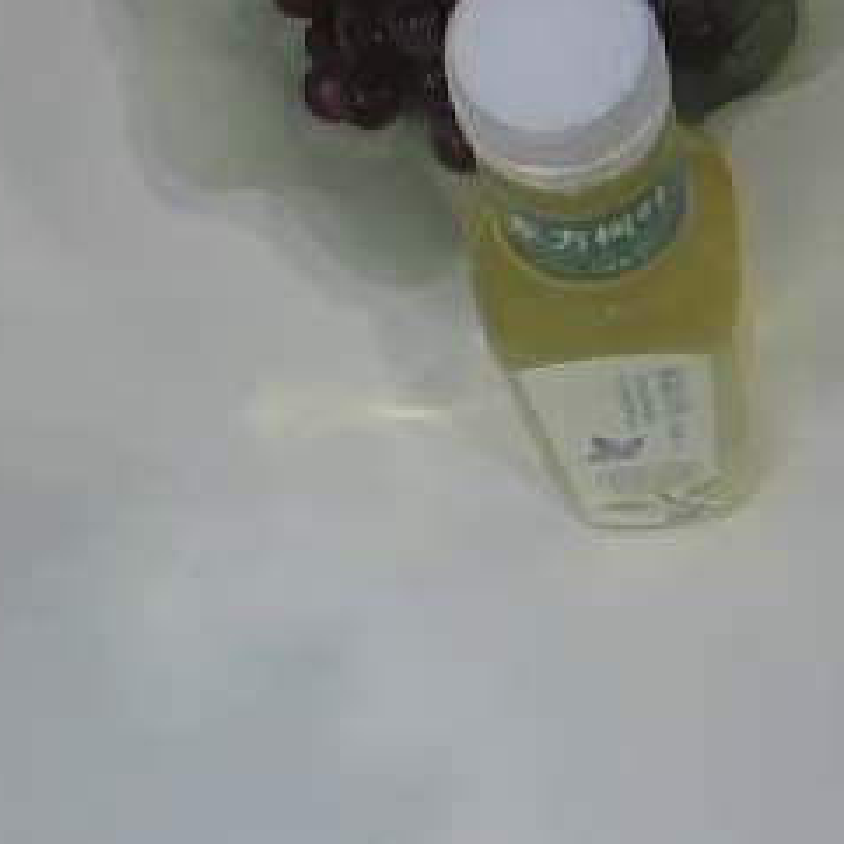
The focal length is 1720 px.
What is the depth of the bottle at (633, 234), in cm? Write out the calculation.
Actual size ≈ 5.8 cm
Edges: (469, 255), (737, 221)
Apparent size = sqrt((737 - 469)^2 + (255 - 221)^2) = 270 px
Distance from the camera = focal length * actual size / apparent size = 1720 * 5.8 / 270 = 36.9 cm
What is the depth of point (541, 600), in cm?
49.4
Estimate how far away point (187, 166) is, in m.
0.486
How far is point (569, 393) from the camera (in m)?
0.391
